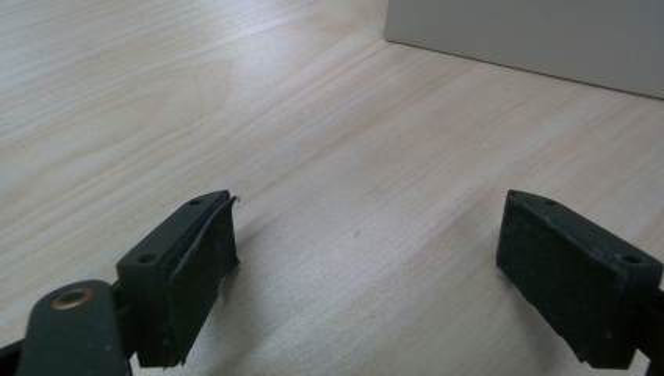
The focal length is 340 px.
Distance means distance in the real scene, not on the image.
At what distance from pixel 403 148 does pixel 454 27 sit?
2.32 inches

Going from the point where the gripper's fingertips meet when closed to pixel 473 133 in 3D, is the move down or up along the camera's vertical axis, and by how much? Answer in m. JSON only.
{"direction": "up", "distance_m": 0.028}

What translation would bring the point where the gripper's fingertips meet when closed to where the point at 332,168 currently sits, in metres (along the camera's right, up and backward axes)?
(-0.009, 0.014, -0.006)

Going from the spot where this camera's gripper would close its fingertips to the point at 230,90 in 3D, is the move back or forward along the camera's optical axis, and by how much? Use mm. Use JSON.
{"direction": "forward", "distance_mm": 24}

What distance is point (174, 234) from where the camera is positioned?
6.9 centimetres

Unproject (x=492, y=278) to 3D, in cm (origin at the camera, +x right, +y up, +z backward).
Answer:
(4.8, -2.7, -10.0)

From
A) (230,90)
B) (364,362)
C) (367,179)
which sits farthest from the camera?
(230,90)

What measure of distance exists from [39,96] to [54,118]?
15mm

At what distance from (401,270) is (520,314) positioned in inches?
1.37

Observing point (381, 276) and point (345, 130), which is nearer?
point (381, 276)

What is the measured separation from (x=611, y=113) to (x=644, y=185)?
32 millimetres

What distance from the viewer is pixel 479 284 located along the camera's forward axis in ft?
0.327

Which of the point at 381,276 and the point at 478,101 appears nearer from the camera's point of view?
the point at 381,276

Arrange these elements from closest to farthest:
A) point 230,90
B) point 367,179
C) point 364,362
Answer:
1. point 364,362
2. point 367,179
3. point 230,90

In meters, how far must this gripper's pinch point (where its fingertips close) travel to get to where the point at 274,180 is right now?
0.031

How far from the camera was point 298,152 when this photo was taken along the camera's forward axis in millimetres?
122

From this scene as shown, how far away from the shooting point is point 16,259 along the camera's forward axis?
0.103 meters

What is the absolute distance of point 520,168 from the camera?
11.9 centimetres

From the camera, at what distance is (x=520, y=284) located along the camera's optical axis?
0.279ft

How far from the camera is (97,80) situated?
140 millimetres

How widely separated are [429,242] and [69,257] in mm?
111

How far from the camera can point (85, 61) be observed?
145 millimetres

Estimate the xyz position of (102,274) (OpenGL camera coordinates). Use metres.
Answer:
(-0.069, -0.026, -0.101)

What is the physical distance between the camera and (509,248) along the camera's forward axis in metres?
0.085

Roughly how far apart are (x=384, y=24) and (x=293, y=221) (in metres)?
0.106

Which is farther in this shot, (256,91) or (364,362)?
(256,91)

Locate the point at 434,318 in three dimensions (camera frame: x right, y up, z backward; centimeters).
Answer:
(2.9, -3.7, -9.5)
